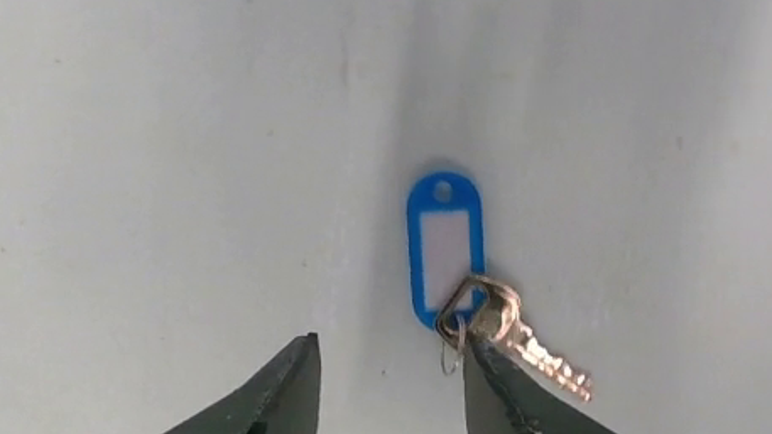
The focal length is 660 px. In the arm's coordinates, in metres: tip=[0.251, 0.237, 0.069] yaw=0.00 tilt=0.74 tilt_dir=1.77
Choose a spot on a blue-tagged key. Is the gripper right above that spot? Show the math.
Blue-tagged key: at (446, 250)
Spot straight below the gripper: (426, 299)
Offset right in the image ≈ 0.006 m
Offset up in the image ≈ 0.015 m
Image right, in the arm's axes = (cos(yaw), sin(yaw)) = (cos(0.00), sin(0.00)) = (1.000, 0.000)
Image up, in the arm's axes = (-sin(yaw), cos(yaw)) = (0.000, 1.000)
Move = offset right · image right + offset up · image up = 0.006 · (1.000, 0.000) + 0.015 · (0.000, 1.000) = (0.006, 0.015) m
New position = tip + move = (0.251, 0.237) + (0.006, 0.015) = (0.257, 0.252) m
Length of the move = √(0.006² + 0.015²) = 0.016 m
Lined up (within 0.02 m)? 0.016 < 0.02, so yes
